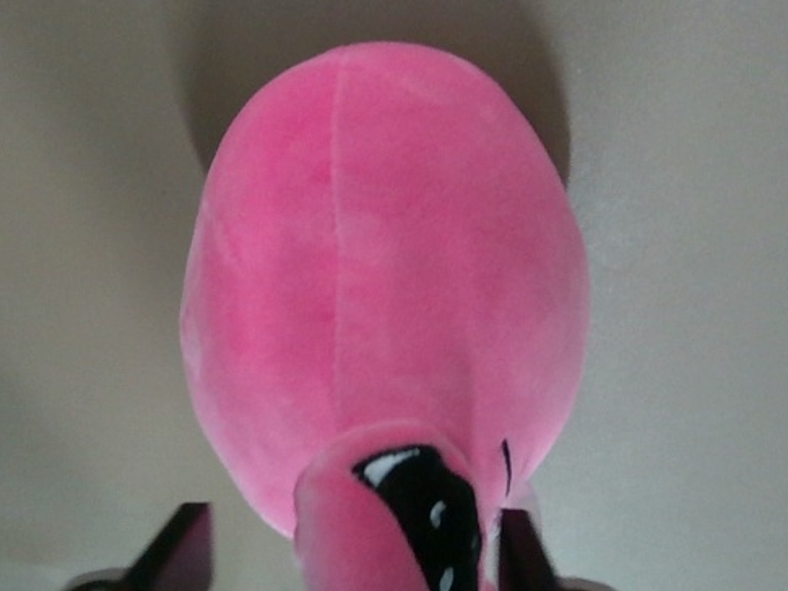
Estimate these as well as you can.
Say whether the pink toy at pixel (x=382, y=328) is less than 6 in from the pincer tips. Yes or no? Yes.
